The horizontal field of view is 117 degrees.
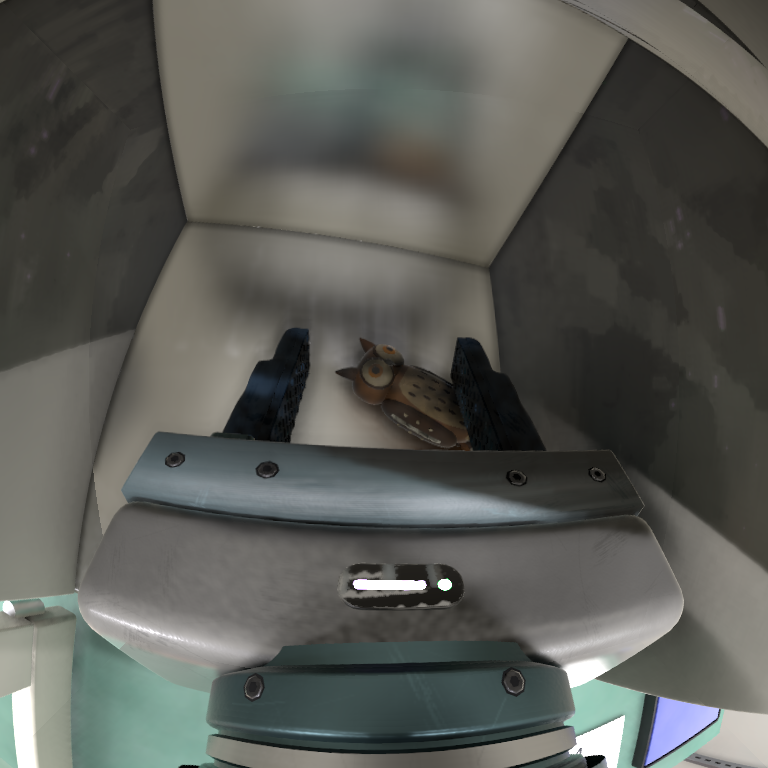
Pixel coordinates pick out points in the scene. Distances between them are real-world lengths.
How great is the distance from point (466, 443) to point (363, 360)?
2.39 inches

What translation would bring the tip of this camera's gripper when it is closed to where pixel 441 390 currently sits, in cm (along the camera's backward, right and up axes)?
(0.7, 2.5, -1.7)

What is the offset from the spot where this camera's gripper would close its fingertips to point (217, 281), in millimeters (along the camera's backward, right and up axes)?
(-19, -88, 41)

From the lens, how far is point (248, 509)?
6.2 centimetres

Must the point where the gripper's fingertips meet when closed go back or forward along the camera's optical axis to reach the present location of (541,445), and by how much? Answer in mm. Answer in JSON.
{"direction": "back", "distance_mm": 62}

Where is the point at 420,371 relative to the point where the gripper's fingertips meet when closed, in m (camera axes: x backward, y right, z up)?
(0.003, 0.016, -0.008)

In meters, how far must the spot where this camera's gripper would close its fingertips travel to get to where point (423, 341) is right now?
0.04

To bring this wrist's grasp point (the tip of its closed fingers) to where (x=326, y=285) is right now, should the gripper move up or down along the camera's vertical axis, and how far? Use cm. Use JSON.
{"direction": "up", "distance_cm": 3.9}

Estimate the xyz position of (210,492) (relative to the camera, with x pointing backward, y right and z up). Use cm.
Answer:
(-6.4, -3.3, -2.0)

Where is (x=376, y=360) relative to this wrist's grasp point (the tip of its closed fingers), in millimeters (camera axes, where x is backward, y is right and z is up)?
(8, -2, -4)

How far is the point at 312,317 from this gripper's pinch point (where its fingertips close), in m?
0.04

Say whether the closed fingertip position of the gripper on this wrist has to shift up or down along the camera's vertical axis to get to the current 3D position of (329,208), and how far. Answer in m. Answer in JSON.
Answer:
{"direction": "up", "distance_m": 0.083}

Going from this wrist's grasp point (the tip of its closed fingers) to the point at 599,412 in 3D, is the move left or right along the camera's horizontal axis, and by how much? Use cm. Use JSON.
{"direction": "right", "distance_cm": 7.3}

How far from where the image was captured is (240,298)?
0.594 feet

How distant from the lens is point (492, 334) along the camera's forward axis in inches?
8.01

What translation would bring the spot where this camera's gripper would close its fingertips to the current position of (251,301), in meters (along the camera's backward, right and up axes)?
(-0.018, -0.067, 0.028)

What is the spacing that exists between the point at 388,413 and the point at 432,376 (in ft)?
0.08

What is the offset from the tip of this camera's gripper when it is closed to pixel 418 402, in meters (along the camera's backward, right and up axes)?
(0.010, 0.015, -0.021)

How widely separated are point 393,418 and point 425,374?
23mm

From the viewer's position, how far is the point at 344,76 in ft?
0.39
